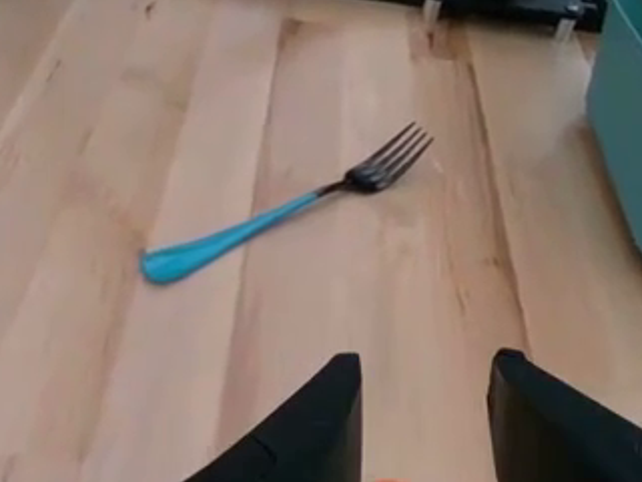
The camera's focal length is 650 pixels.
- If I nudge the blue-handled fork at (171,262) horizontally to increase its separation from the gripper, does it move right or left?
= left
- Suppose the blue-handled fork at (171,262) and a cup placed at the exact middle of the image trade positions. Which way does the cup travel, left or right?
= left
